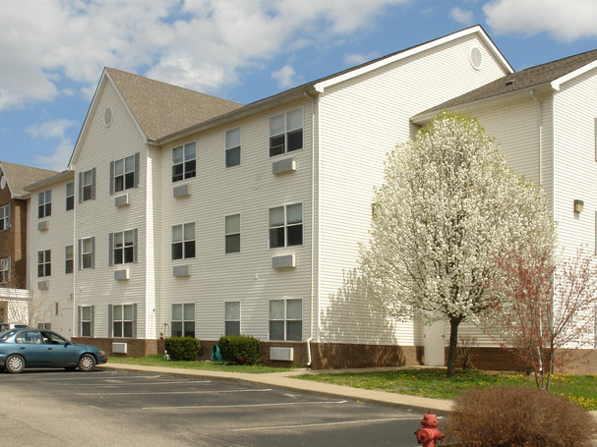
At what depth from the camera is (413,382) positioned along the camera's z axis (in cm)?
2155

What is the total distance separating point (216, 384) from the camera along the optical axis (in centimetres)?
2178

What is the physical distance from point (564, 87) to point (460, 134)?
5.02m

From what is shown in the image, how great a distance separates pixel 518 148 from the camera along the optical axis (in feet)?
87.5

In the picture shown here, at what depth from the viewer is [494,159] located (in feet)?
78.6

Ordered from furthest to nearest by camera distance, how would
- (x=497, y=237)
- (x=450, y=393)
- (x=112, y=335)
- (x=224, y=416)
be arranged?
1. (x=112, y=335)
2. (x=497, y=237)
3. (x=450, y=393)
4. (x=224, y=416)

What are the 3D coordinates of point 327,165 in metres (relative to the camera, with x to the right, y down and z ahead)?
(0.99, -2.01, 27.36)

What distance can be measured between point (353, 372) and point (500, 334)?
5459mm

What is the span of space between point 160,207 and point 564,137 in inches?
676

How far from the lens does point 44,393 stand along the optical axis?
1781cm

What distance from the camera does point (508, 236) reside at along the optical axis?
22445mm

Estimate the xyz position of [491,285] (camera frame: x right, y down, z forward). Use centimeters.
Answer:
(541, 174, 2209)

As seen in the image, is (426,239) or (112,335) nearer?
(426,239)

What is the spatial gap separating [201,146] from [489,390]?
23227mm

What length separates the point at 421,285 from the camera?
76.2 feet

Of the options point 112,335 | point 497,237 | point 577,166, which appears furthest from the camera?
point 112,335

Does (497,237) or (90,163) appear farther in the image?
(90,163)

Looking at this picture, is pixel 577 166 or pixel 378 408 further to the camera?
pixel 577 166

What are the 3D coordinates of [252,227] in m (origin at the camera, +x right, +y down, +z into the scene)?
(-1.73, 0.15, 29.60)

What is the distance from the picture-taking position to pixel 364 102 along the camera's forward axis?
28661 mm

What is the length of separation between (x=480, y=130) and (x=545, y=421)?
599 inches

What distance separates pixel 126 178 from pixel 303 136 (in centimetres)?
1150

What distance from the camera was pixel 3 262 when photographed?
1889 inches
